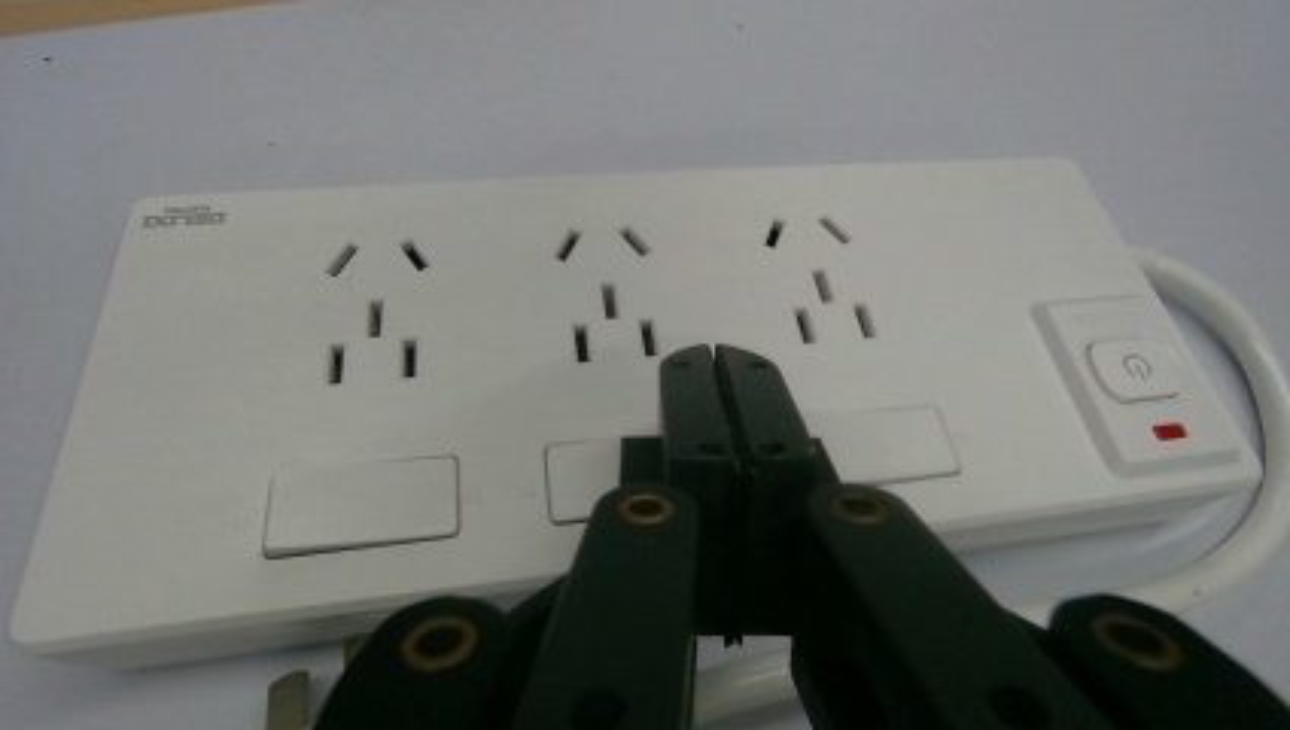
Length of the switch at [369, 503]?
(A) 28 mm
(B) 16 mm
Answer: (A) 28 mm
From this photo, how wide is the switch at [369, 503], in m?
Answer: 0.013 m
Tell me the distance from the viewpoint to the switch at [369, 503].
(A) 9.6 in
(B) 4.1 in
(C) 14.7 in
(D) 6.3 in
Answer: (B) 4.1 in
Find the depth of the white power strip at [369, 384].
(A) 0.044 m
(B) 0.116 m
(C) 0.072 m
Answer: (B) 0.116 m
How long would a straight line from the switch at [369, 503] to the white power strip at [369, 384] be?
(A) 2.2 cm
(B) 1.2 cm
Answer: (A) 2.2 cm
